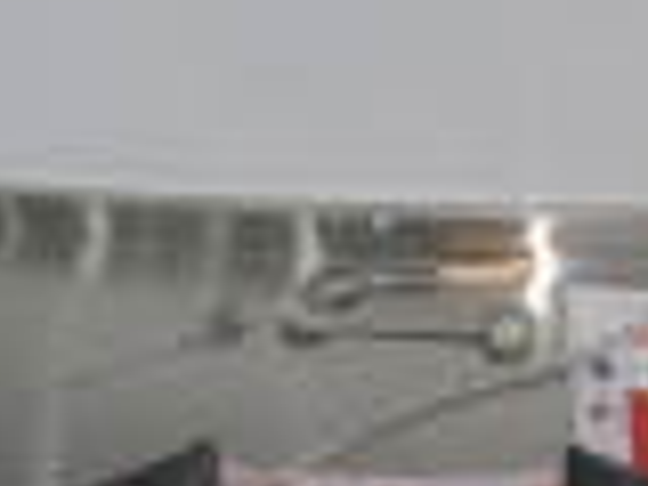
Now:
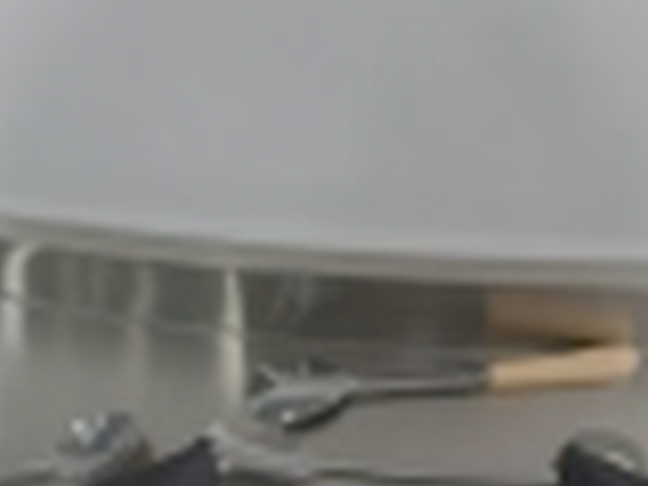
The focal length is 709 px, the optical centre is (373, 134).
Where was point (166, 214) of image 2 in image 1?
[255, 185]
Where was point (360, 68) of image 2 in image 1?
[354, 98]
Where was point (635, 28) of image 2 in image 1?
[493, 69]
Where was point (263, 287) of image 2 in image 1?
[312, 228]
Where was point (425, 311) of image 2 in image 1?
[406, 239]
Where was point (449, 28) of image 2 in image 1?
[396, 76]
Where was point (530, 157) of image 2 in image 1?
[452, 142]
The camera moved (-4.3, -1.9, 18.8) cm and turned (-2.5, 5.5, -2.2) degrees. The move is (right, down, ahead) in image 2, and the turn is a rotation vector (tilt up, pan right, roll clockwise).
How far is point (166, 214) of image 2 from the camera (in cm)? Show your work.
Match in image 1: (255, 185)
Lens distortion: too large to triangulate
Depth ≈ 24.8 cm
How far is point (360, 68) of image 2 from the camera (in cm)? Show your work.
Match in image 1: (354, 98)
Lens distortion: small
Without the rotation = (354, 98) rotated by (2.5, -5.5, 2.2) degrees = (287, 64)
Disparity in x = 287 − 360 = -73 px
Pixels from centre = 287 − 373 = -86 px
Depth = (focal length × move right − pixels from centre × move ahead) ÷ disparity = (709 × (-4.3) − (-86) × 18.8) ÷ (-73) = (-3048.7 − (-1616.8)) ÷ (-73) = -1431.9 ÷ (-73) = 19.6 cm
